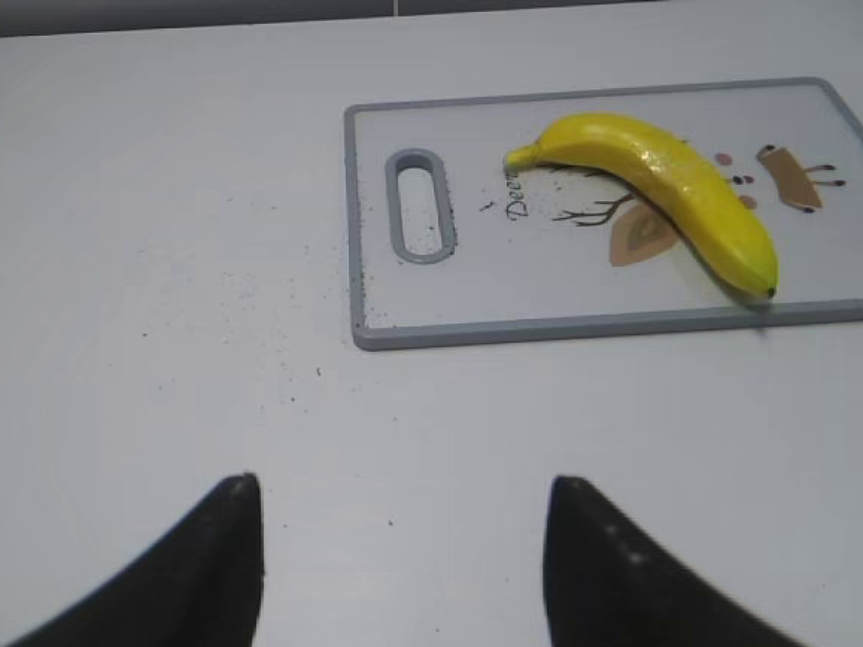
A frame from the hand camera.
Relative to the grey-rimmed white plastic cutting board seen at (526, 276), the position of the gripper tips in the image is lower.
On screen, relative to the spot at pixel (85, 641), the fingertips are higher.
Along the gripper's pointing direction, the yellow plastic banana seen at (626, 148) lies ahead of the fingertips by 38.3 centimetres.
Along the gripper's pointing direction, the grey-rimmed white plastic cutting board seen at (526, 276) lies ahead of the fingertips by 33.4 centimetres.
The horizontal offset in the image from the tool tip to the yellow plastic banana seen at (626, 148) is 14.7 centimetres right.
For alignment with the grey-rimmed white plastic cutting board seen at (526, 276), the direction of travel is right.
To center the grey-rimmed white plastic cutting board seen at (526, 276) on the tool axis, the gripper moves 8.0 centimetres right and 5.0 centimetres down.
